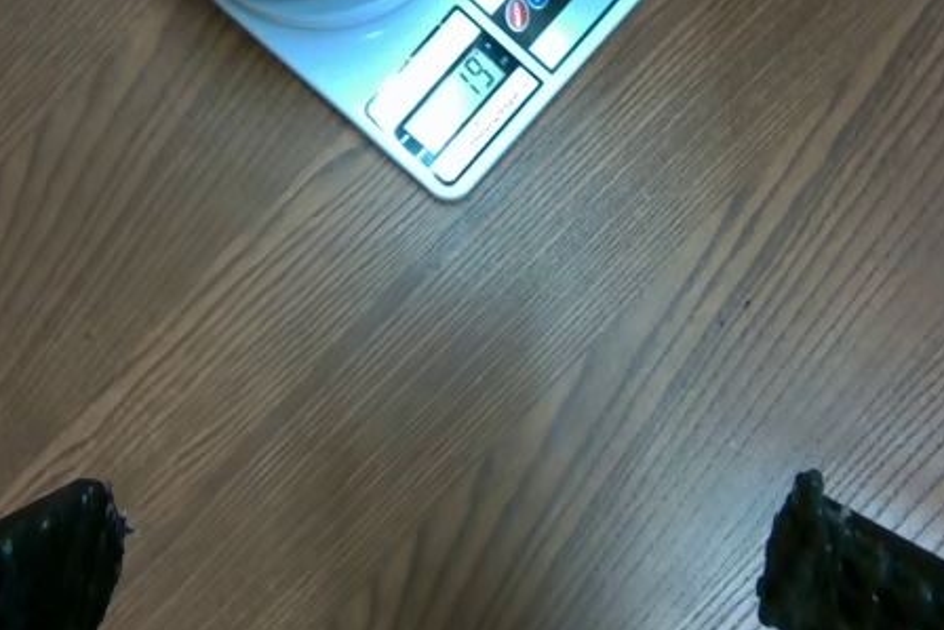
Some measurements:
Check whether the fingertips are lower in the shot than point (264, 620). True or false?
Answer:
False
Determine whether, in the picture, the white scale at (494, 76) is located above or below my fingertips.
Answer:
Above
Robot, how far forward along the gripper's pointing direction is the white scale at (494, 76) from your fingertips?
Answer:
Roughly 26.5 cm
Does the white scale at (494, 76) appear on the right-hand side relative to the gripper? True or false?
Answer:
True
